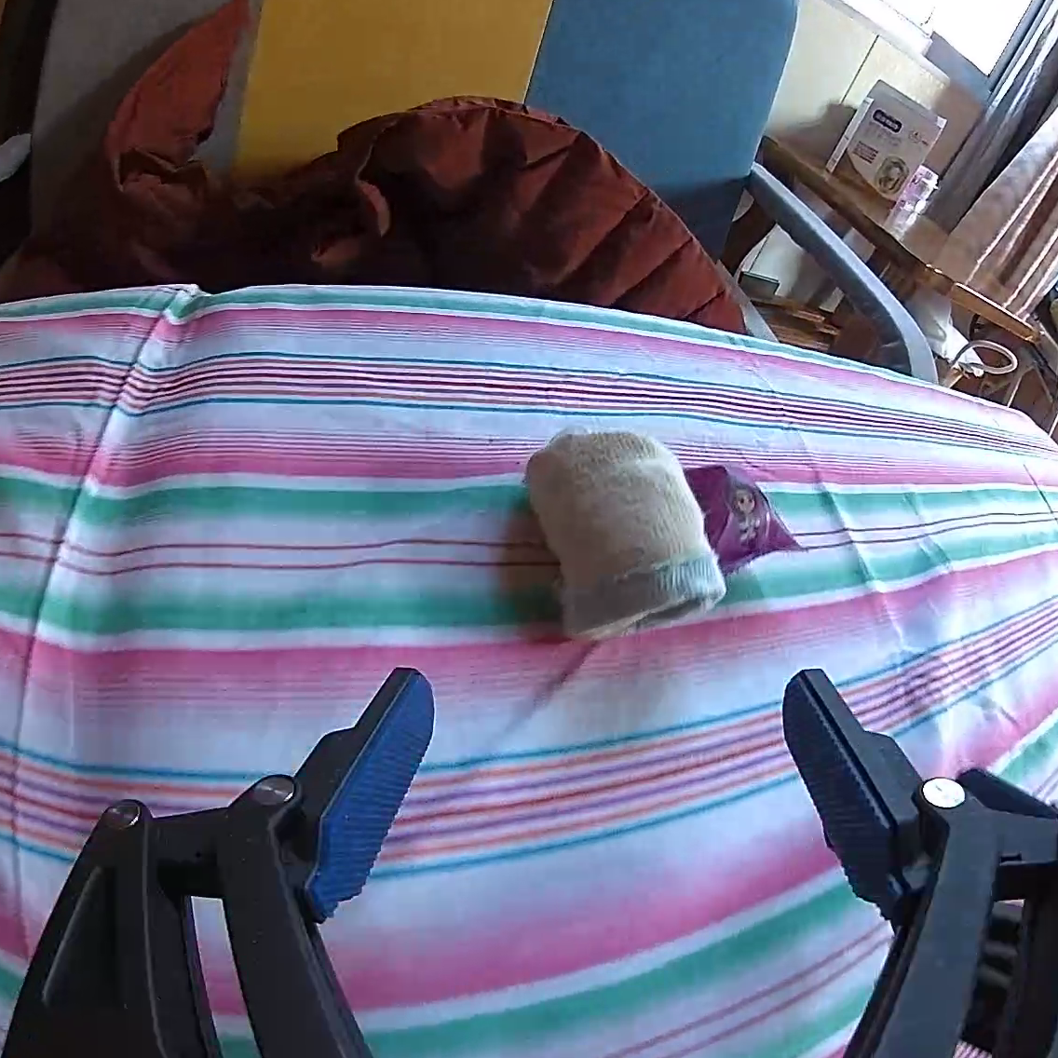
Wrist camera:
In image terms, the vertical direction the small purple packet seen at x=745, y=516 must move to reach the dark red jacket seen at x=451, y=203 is up.
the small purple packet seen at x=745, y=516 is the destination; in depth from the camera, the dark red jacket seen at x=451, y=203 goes closer
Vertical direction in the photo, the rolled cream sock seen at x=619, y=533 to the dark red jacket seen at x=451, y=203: up.
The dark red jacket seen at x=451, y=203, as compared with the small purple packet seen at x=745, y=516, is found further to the left in the image.
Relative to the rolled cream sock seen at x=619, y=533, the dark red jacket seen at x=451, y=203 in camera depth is farther.
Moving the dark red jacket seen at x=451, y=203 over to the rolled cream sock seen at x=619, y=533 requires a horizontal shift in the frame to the right.
